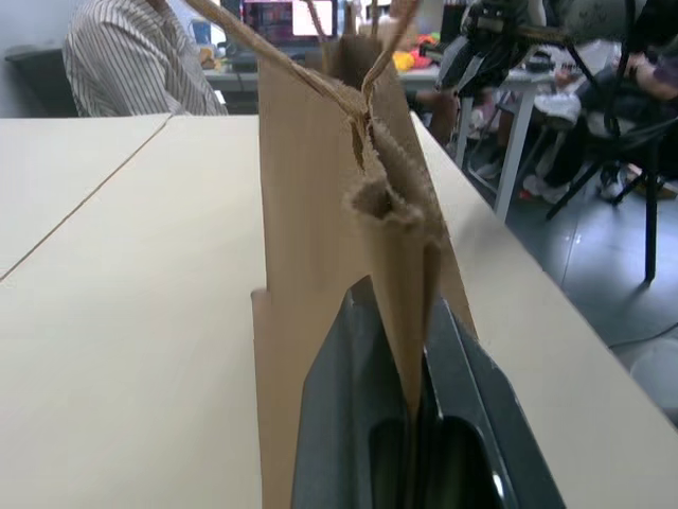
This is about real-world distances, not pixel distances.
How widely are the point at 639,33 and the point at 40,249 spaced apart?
49.3 centimetres

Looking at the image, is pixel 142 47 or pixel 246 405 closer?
pixel 246 405

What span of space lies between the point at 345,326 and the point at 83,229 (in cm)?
37.8

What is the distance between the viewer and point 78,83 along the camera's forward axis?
0.847 metres

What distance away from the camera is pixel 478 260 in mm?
327

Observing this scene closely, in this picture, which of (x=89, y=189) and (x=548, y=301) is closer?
(x=548, y=301)

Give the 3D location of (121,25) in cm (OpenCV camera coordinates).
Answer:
(-42.7, -44.9, 80.5)

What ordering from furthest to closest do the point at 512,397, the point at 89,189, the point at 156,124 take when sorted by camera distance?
the point at 156,124 > the point at 89,189 > the point at 512,397

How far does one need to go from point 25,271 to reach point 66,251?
3.2cm

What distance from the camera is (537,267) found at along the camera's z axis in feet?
1.048

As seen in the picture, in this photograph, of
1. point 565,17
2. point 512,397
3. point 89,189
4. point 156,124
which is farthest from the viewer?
point 156,124

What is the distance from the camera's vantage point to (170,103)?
0.874 meters

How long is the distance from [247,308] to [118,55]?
79.0 cm

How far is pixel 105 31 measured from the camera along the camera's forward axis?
31.60 inches

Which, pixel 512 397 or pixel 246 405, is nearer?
pixel 512 397

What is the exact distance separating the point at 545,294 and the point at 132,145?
534 millimetres

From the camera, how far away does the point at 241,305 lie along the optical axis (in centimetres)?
27.2

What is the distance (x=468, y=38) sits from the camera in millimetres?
327

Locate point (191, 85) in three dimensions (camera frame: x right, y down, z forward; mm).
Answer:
(-329, -377, 918)

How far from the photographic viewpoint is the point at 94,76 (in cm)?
82.6

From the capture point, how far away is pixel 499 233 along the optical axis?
36.1cm

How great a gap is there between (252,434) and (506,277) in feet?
0.688

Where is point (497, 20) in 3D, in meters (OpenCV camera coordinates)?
(0.120, -0.179, 0.314)
